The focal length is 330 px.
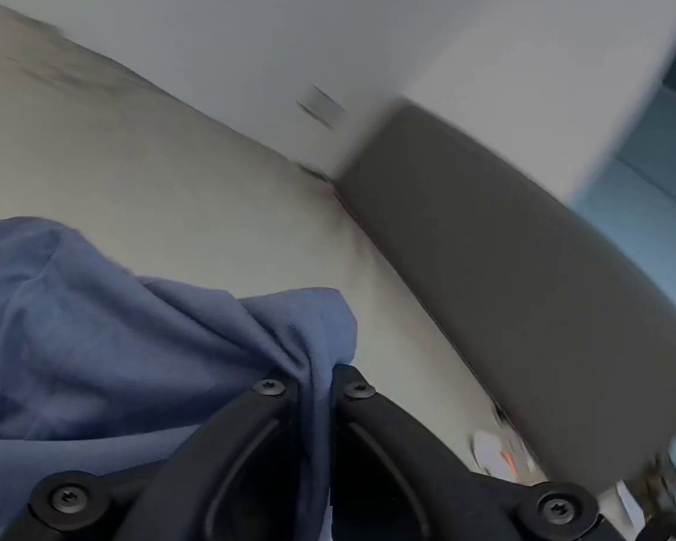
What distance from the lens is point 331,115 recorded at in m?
1.252

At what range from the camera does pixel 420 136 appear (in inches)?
42.25

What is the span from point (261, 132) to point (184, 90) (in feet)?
1.117

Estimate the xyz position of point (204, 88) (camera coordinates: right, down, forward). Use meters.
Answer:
(-0.457, -0.611, 0.964)

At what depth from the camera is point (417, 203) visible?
1.030 metres

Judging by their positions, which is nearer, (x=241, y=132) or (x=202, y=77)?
(x=202, y=77)

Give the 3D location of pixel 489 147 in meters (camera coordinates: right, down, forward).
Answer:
(0.475, -0.365, 0.923)

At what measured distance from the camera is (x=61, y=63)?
1.733 ft

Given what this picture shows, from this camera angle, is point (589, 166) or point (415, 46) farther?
point (415, 46)

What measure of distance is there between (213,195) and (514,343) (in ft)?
2.563

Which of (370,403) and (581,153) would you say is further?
(581,153)

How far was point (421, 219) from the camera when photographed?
1.009 metres

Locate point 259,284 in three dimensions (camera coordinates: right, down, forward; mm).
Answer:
(-126, 25, 533)

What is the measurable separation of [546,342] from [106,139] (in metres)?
1.048

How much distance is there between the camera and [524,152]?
88.1 centimetres

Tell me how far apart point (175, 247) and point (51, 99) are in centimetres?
43.4

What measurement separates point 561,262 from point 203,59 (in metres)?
1.216

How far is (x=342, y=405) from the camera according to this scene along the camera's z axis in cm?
8.6

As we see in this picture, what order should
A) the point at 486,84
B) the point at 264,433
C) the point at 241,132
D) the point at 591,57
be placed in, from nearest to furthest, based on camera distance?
the point at 264,433
the point at 591,57
the point at 486,84
the point at 241,132

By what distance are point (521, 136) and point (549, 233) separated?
1.194 ft

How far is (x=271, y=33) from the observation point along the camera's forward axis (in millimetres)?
919

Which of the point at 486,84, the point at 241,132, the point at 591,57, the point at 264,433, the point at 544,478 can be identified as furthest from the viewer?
the point at 241,132

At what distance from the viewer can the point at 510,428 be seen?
69.5 cm
